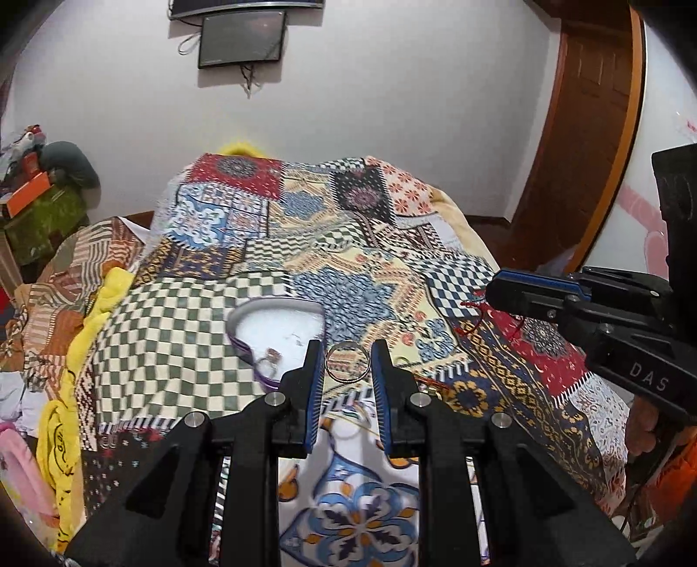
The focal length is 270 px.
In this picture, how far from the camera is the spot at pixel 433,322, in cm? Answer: 28.3 cm
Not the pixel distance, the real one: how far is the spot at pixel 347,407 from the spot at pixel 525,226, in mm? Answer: 2167 mm
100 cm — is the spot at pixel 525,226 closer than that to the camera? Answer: no
